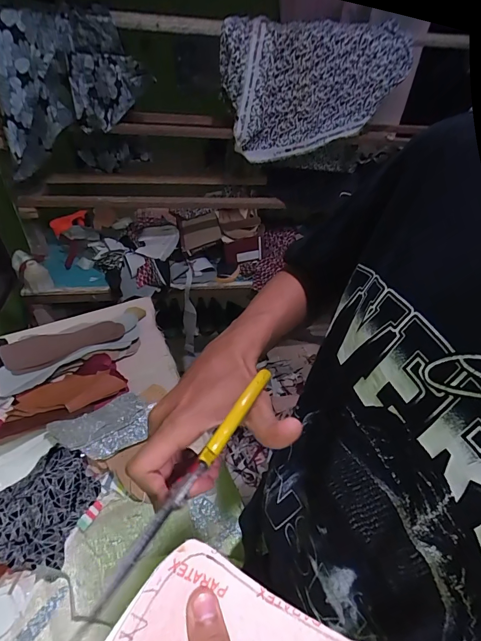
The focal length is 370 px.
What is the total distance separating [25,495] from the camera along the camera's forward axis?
1.987 feet

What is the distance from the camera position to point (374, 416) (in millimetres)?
254

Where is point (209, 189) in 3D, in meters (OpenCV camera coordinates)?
(-0.111, -0.480, 1.347)

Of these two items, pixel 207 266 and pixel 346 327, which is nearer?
pixel 346 327

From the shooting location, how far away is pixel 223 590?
0.688ft

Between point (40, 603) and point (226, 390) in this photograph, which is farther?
point (40, 603)

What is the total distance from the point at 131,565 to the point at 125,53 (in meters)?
1.06

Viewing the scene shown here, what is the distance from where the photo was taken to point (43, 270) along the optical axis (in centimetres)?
120.4

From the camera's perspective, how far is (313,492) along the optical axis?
314mm

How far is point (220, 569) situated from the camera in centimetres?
21.4

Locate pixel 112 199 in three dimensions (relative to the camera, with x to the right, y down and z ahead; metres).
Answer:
(-0.392, -0.372, 1.141)

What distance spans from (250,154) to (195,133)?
0.17m

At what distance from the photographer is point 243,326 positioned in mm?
365

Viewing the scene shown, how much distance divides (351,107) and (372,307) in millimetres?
976

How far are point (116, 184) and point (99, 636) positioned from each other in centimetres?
124.4

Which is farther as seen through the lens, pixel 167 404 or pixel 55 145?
pixel 55 145

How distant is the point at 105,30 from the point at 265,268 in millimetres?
784

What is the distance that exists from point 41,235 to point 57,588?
3.546 ft

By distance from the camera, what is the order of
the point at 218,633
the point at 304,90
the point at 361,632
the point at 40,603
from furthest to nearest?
the point at 304,90, the point at 40,603, the point at 361,632, the point at 218,633

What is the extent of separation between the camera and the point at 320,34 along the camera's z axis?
907 mm

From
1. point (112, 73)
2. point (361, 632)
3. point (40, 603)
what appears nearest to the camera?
point (361, 632)

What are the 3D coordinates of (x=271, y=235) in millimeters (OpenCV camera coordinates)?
(116, -314, 1358)

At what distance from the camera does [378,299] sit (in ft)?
0.86
